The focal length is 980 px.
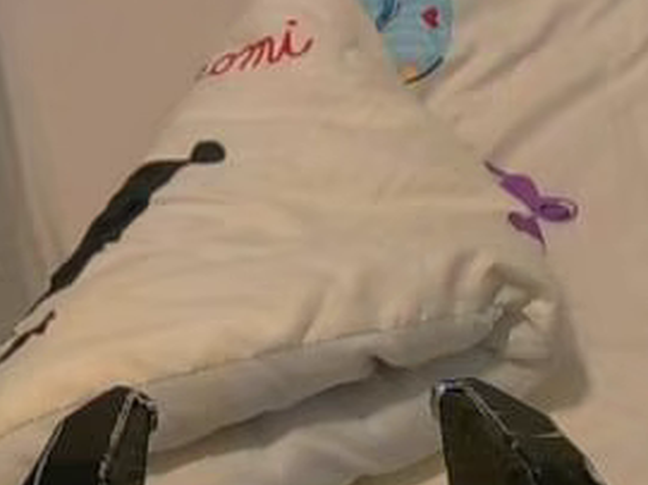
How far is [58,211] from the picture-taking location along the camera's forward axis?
2.084ft

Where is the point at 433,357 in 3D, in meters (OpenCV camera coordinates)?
(0.050, 0.053, 0.454)

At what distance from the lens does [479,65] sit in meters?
0.65

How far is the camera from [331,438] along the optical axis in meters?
0.44

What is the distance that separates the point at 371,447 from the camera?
1.466ft

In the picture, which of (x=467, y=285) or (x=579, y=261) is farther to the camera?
(x=579, y=261)

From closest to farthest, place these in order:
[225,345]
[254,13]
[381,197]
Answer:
1. [225,345]
2. [381,197]
3. [254,13]

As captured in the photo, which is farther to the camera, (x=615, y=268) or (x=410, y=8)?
(x=410, y=8)

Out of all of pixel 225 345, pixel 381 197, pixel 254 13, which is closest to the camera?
pixel 225 345

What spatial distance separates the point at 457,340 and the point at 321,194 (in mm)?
105

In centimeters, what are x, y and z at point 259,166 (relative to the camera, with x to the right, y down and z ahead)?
(-3.4, -3.9, 52.2)

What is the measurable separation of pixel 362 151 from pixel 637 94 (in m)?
0.21

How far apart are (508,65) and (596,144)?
8.0cm

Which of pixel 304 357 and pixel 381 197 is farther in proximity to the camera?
pixel 381 197

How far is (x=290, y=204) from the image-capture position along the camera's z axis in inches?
19.37

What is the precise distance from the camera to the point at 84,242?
0.52 metres

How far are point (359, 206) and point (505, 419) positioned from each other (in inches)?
15.70

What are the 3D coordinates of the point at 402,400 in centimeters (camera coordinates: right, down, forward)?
(3.6, 7.2, 44.9)

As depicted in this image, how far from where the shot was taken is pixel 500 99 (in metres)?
0.64

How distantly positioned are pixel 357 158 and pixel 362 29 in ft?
0.40

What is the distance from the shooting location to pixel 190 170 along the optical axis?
1.731ft

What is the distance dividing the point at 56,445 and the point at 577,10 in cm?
63.5

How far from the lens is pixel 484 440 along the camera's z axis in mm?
100
